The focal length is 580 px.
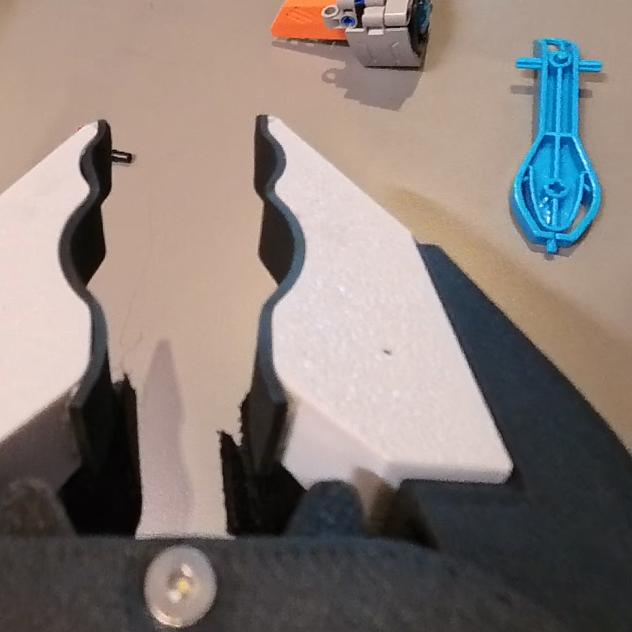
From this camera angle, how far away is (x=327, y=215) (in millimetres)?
101

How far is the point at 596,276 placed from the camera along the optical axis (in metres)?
0.219

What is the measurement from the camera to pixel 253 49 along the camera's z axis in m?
0.258

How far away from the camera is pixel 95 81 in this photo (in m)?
0.257

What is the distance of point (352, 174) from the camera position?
23.5cm

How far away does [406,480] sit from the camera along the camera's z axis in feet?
0.232

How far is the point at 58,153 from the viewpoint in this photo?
10.3cm

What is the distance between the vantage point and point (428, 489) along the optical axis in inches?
2.77

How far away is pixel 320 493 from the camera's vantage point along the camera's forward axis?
0.066 m

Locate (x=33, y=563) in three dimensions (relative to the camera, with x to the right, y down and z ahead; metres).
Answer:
(-0.025, 0.021, 0.053)
